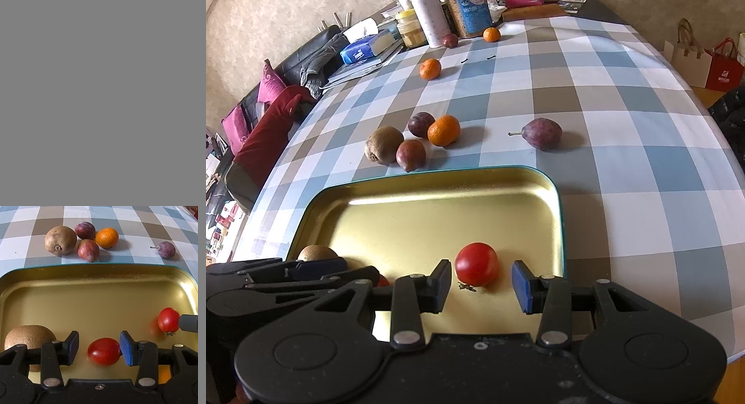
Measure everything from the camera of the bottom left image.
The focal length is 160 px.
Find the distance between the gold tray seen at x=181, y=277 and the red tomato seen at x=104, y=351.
7 inches
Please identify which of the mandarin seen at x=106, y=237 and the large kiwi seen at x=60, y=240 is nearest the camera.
the large kiwi
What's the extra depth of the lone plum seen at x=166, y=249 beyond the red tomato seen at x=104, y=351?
5 inches
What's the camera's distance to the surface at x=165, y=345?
8 inches
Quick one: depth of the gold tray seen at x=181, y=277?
10 inches
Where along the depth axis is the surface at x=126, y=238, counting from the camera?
12 inches
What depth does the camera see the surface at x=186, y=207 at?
62 inches
